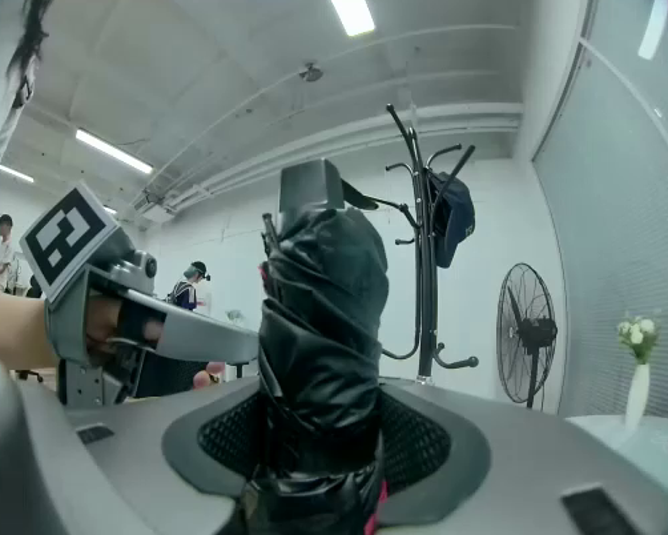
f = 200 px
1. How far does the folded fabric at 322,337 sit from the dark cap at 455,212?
roughly 522 mm
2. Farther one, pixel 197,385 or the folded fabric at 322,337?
pixel 197,385
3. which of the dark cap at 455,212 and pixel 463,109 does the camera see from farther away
pixel 463,109
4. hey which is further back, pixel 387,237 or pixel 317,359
pixel 387,237
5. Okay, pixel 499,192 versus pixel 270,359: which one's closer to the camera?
pixel 270,359
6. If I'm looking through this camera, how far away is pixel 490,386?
roughly 1278 mm
